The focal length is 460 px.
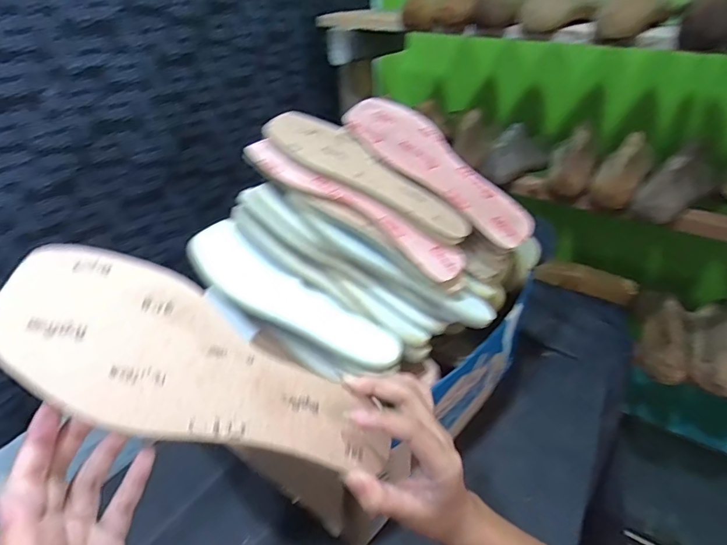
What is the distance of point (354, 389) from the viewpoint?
0.305m

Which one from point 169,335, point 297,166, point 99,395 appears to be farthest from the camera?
point 297,166

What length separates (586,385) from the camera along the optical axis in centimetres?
65.1

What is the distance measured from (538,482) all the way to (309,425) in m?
0.378

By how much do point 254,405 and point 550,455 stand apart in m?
0.445

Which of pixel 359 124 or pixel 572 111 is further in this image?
pixel 572 111

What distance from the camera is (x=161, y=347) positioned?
25.1cm

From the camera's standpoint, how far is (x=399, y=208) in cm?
44.6

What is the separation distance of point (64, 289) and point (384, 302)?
278 mm

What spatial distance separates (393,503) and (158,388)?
0.159 metres

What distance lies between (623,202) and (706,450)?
0.520 m

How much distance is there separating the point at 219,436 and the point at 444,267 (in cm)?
26.6

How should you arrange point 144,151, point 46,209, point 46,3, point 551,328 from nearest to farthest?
point 46,3
point 46,209
point 144,151
point 551,328

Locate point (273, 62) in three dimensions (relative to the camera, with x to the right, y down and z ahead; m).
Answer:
(-0.151, -0.353, 0.770)

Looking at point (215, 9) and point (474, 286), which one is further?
point (215, 9)

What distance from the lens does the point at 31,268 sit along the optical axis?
0.812 feet

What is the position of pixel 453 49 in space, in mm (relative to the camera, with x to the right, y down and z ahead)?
(195, -484, 998)

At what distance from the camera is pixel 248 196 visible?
1.532ft

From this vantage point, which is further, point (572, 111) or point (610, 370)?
point (572, 111)

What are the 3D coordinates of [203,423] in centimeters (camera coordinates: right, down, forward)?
(-8.5, 8.0, 24.3)

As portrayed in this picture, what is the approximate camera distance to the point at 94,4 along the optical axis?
535 millimetres

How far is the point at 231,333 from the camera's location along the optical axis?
27.0 centimetres

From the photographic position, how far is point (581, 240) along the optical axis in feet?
3.412
